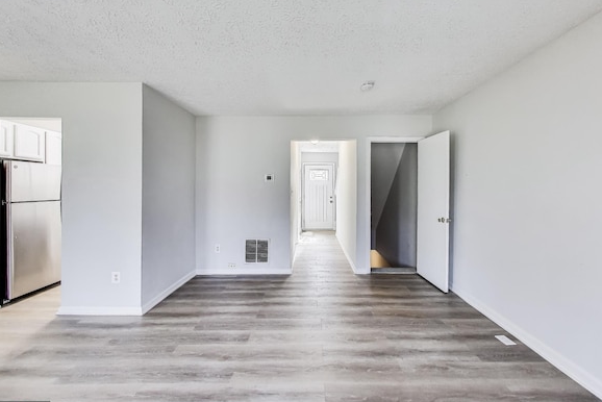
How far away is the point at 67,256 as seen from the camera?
268cm

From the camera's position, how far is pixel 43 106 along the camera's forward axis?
2.73 metres

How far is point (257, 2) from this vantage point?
1534mm

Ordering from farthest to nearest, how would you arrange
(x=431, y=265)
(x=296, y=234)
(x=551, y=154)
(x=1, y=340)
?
(x=296, y=234), (x=431, y=265), (x=1, y=340), (x=551, y=154)

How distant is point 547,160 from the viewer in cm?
188

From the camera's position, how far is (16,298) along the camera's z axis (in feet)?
10.00

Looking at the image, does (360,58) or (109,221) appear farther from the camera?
(109,221)

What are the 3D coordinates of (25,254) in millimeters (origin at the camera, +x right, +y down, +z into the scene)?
(-2886, 566, 3036)

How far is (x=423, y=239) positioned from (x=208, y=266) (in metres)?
2.98

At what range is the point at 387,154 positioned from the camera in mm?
4811

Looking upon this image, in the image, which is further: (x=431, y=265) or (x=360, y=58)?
(x=431, y=265)

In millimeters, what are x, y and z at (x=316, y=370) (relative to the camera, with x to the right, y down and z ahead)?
(104, 1116, 1823)

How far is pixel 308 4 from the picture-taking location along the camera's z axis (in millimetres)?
1533

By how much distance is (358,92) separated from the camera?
287 cm

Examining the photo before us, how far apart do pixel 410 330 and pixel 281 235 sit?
6.98 feet

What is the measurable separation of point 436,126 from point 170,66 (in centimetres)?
315

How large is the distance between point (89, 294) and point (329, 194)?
636 centimetres

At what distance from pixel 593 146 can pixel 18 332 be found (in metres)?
4.35

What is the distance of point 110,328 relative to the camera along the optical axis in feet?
7.99

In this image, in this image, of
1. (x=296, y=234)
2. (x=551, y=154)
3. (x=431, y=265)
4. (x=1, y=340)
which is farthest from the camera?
(x=296, y=234)

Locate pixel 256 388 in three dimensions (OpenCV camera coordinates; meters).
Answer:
(-0.26, 1.13, 1.67)

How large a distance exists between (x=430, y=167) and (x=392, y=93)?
110cm

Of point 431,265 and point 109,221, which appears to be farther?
point 431,265
